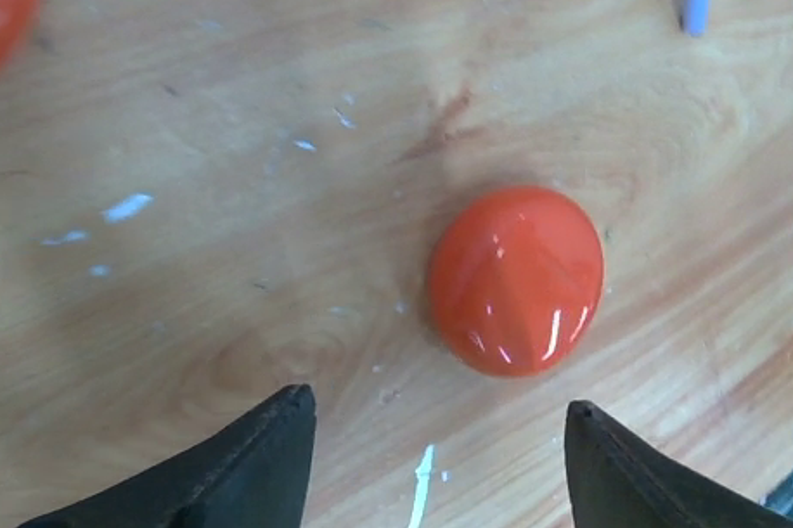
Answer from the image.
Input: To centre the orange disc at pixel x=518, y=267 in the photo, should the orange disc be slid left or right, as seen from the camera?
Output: Left.
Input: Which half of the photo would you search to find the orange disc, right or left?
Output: Right.
